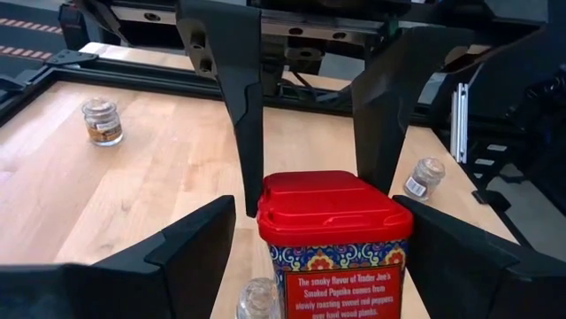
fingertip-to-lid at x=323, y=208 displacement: Right 1 millimeter / up 13 millimeters / back 21 millimeters.
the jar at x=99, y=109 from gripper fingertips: 372 millimeters.
